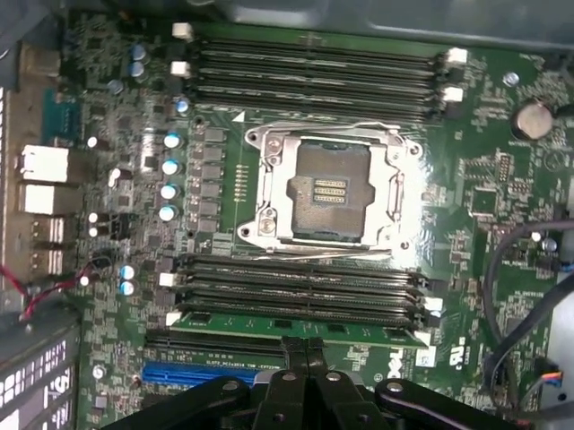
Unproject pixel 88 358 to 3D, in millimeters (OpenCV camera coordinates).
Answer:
(-121, 85, 213)

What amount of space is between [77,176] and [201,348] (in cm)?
11.9

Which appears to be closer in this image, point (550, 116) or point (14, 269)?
point (14, 269)

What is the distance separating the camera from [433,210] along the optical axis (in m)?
0.21

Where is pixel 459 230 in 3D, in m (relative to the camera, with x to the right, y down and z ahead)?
(0.103, 0.007, 0.209)

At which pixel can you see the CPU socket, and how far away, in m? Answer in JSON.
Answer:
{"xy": [327, 193], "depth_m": 0.204}

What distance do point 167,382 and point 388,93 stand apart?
21.2 cm

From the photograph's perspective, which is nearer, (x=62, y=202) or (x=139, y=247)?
(x=62, y=202)

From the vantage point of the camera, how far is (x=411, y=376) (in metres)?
0.21

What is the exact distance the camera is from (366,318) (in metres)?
0.21

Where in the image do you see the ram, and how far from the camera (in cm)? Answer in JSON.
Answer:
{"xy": [296, 329], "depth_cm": 19.5}

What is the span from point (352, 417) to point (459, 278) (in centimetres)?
15.7

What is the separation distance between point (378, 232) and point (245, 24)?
14.1 centimetres

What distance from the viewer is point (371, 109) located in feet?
0.66

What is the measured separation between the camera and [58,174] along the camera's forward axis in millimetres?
177

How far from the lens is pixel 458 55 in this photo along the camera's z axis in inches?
7.34

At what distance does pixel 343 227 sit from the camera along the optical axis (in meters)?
0.21

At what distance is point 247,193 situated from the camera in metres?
0.21

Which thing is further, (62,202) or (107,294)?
(107,294)
